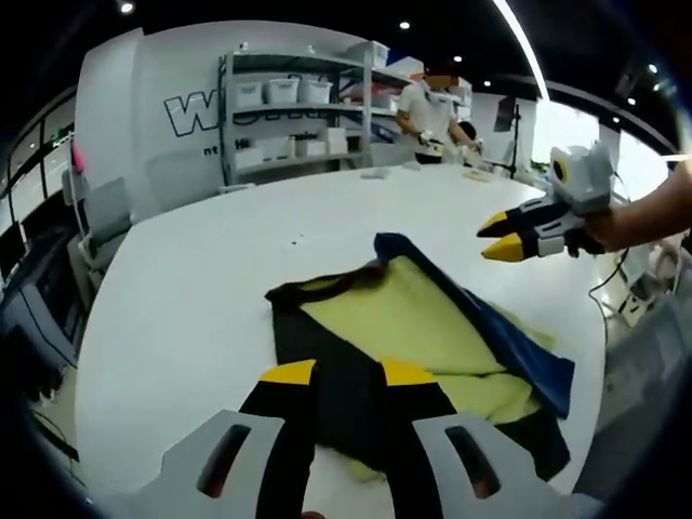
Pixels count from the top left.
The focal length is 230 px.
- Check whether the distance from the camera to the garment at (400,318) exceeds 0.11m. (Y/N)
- Y
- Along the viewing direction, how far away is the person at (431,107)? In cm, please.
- 140.2cm
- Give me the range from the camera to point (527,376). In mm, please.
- 156mm
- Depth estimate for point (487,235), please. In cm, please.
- 25.0cm
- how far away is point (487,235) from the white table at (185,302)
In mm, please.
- 436mm
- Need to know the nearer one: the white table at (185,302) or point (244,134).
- the white table at (185,302)
